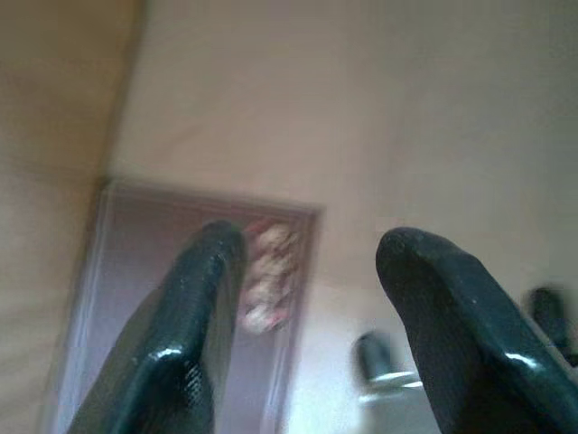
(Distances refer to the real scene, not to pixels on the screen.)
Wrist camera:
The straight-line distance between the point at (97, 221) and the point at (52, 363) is 11.1 inches.
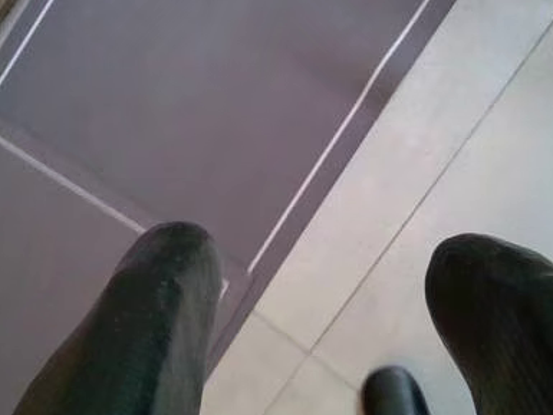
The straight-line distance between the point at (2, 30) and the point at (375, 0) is 18.3 inches.
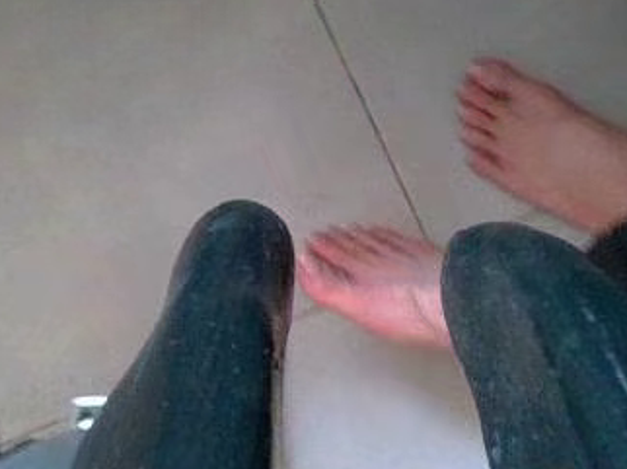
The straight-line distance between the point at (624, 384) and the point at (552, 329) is 0.4 inches.
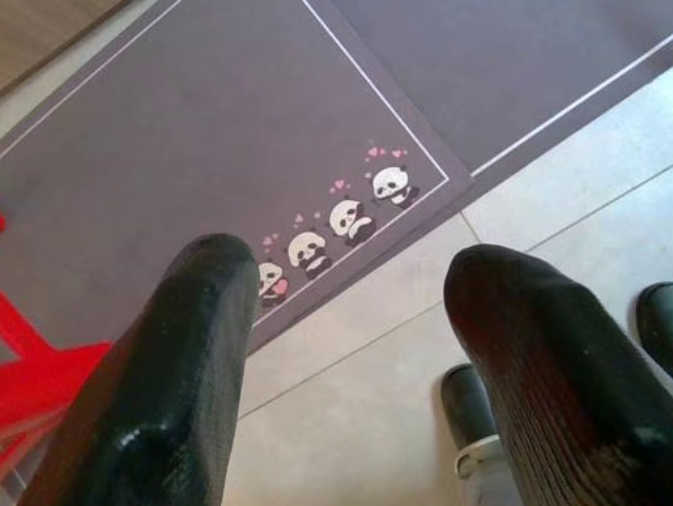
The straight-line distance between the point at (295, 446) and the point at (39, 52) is 24.2 inches.
